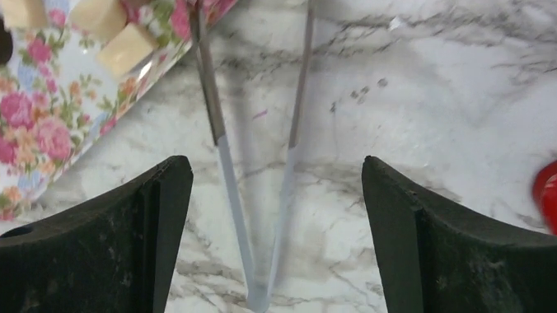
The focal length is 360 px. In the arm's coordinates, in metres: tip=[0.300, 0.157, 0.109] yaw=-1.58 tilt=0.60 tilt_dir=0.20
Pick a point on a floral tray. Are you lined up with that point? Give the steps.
Floral tray: at (53, 102)
Spot straight below the gripper: (300, 104)
Offset right in the image ≈ -0.181 m
Offset up in the image ≈ -0.003 m
Image right, in the arm's axes = (cos(yaw), sin(yaw)) = (cos(-1.58), sin(-1.58)) = (-0.009, -1.000)
Image up, in the arm's axes = (-sin(yaw), cos(yaw)) = (1.000, -0.009)
Move = offset right × image right + offset up × image up = -0.181 × (-0.009, -1.000) + (-0.003) × (1.000, -0.009) = (-0.001, 0.181) m
Target = tip + move = (0.300, 0.157) + (-0.001, 0.181) = (0.299, 0.338) m
Length of the move = √((-0.001)² + 0.181²) = 0.181 m
Lined up (within 0.02 m)? 0.181 ≥ 0.02, so no
